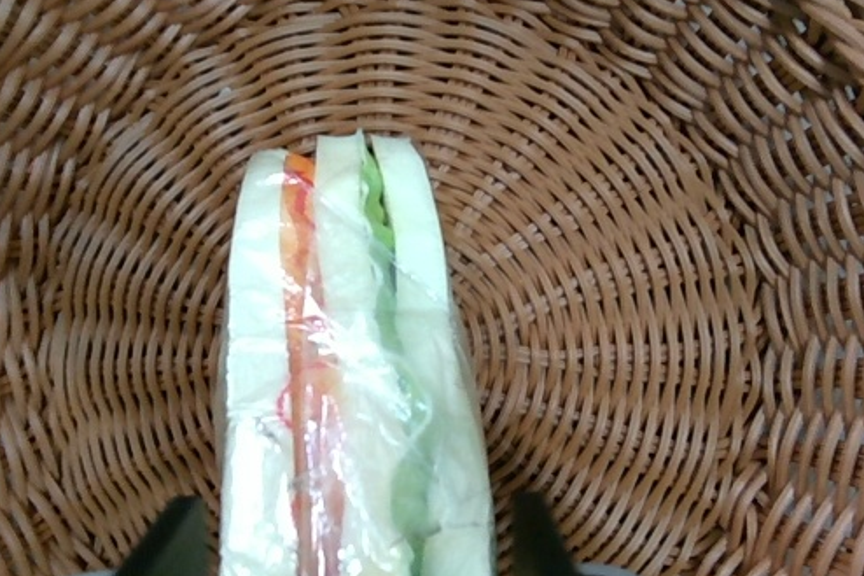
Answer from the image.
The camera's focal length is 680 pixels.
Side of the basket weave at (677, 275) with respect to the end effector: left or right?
right
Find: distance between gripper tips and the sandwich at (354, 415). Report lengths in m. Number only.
0.045
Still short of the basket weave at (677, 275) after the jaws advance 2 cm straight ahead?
Yes.
